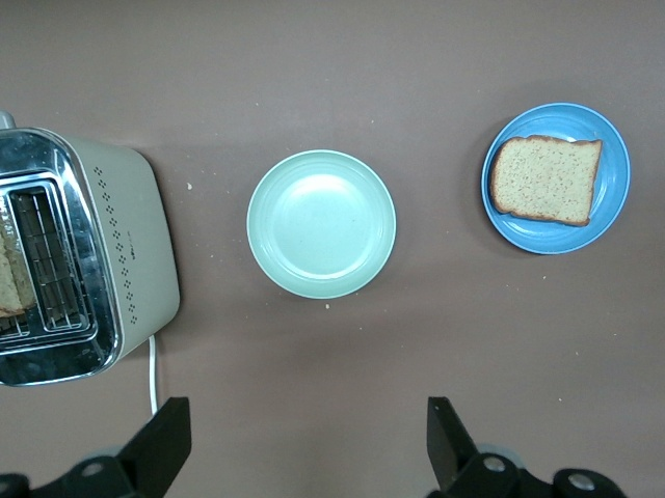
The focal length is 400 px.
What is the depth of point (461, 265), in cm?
57.1
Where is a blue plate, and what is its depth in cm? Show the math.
Pixel: (562, 119)
Edge pixels: (501, 232), (610, 123)
Size in pixels = √((610 - 501)² + (232 - 123)²) = 154 px
Physical size ≈ 20.2 cm
Distance = focal length × physical size / size in pixels = 400 × 20.2 / 154 = 52.5 cm
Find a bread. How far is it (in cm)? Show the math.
Pixel: (543, 175)
Edge pixels: (493, 168), (594, 184)
Size in pixels = √((594 - 493)² + (184 - 168)²) = 102 px
Physical size ≈ 13.8 cm
Distance = focal length × physical size / size in pixels = 400 × 13.8 / 102 = 54.1 cm
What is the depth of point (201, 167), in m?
0.547
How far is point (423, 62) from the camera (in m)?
0.530
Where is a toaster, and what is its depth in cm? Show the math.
Pixel: (84, 220)
Edge pixels: (89, 140), (89, 376)
Size in pixels = 376 - 140 = 236 px
Physical size ≈ 24.1 cm
Distance = focal length × physical size / size in pixels = 400 × 24.1 / 236 = 40.8 cm
